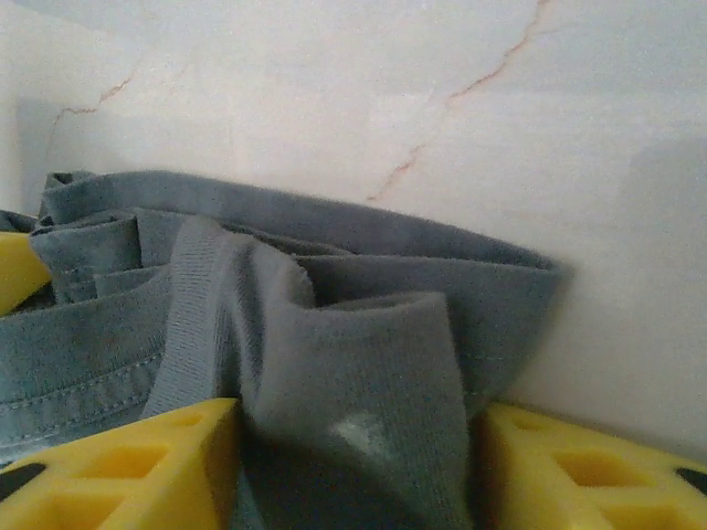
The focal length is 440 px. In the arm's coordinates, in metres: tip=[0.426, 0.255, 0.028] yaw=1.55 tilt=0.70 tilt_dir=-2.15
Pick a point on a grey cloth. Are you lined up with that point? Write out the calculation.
Grey cloth: pixel (365, 328)
Going straight down, the gripper lands at: (357, 420)
Offset right in the picture ≈ 0.012 m
Offset up in the picture ≈ 0.026 m
Picture right, in the arm's axes = (cos(yaw), sin(yaw)) = (cos(1.55), sin(1.55)) = (0.021, 1.000)
Picture up, in the arm's axes = (-sin(yaw), cos(yaw)) = (-1.000, 0.021)
Move = offset right * picture right + offset up * picture up = 0.012 * (0.021, 1.000) + 0.026 * (-1.000, 0.021) = (-0.026, 0.013) m
Goal = tip + move = (0.426, 0.255) + (-0.026, 0.013) = (0.400, 0.268) m
Distance to move = sqrt((-0.026)^2 + 0.013^2) = 0.029 m
Lined up (within 0.02 m)? 0.029 >= 0.02, so no
